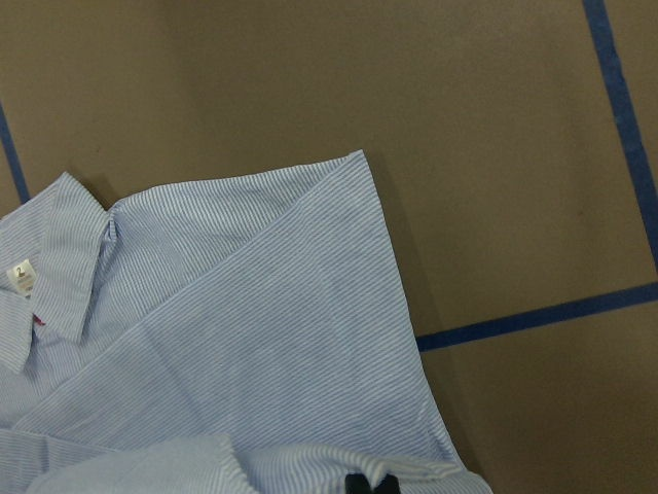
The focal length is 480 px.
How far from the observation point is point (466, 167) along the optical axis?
0.276 m

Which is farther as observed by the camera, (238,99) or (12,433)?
(12,433)

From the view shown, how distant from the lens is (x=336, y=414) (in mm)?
296

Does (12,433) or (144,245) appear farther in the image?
(12,433)

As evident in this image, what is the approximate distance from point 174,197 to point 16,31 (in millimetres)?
172

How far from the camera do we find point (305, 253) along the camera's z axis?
302 millimetres

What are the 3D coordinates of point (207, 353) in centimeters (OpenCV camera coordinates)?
(-8.4, 7.4, 32.4)

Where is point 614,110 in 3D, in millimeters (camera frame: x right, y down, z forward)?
(153, -73, 256)

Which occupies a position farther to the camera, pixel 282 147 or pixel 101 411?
pixel 101 411

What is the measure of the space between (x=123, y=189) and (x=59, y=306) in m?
0.103

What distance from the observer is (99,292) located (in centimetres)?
34.2

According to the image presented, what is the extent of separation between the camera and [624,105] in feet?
0.834

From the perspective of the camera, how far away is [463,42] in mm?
271

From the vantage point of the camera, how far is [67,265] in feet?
1.139

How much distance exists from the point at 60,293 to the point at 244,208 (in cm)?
16.0

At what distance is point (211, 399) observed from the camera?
326 millimetres

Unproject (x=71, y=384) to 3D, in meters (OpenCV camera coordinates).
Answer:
(-0.194, 0.104, 0.356)

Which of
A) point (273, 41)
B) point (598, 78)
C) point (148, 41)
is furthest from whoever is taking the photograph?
point (148, 41)

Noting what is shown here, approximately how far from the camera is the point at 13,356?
1.202 feet

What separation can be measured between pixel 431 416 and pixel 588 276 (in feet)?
0.403

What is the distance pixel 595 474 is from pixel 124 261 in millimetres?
330

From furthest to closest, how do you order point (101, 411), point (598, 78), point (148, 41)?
point (101, 411), point (148, 41), point (598, 78)

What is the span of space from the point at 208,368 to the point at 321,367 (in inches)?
3.23
